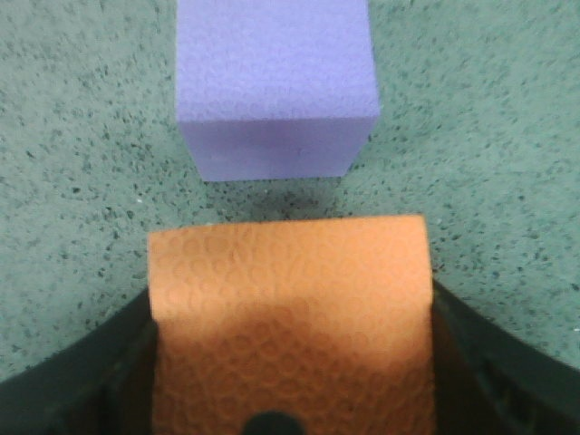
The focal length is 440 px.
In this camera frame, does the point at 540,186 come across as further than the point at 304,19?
Yes

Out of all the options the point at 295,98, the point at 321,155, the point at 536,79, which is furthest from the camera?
the point at 536,79

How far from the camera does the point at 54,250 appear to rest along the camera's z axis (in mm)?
172

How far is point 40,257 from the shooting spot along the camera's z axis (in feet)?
0.560

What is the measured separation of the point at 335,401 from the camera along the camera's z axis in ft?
0.298

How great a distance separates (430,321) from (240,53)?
90 millimetres

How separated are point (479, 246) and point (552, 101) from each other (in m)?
0.078

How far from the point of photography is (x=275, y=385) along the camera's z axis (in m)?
0.090

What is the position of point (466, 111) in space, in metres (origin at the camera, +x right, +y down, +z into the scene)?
(0.077, -0.038, 0.197)

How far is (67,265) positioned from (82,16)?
0.111m

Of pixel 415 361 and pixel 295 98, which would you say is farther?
pixel 295 98

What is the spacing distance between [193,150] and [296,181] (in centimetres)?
5.2

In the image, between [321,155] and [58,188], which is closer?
[321,155]

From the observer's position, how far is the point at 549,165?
19.2cm

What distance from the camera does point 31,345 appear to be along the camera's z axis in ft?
0.532

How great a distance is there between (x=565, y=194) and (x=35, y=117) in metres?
0.224

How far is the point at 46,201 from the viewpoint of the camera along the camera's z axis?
17.7 cm

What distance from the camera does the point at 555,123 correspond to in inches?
7.79

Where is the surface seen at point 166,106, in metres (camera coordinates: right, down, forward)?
(-0.053, -0.039, 0.191)

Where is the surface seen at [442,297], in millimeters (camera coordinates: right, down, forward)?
(33, 22, 97)

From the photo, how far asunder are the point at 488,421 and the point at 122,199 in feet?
0.489

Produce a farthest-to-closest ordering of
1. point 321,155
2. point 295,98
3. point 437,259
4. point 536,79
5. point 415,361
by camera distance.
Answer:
1. point 536,79
2. point 437,259
3. point 321,155
4. point 295,98
5. point 415,361

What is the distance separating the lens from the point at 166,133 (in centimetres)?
18.7
